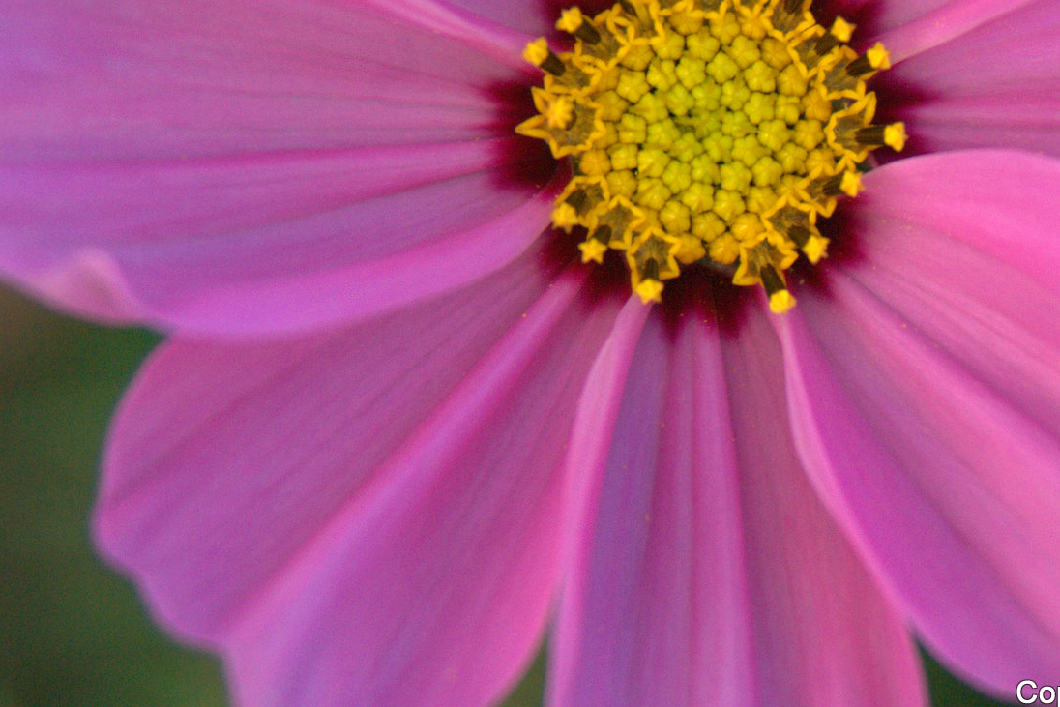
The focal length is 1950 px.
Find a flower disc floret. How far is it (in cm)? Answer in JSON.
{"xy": [706, 120], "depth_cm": 8.5}
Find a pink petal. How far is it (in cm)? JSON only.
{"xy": [194, 116], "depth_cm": 7.6}
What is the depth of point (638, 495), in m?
0.080
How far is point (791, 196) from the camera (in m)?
0.084
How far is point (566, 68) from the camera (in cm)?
8.5
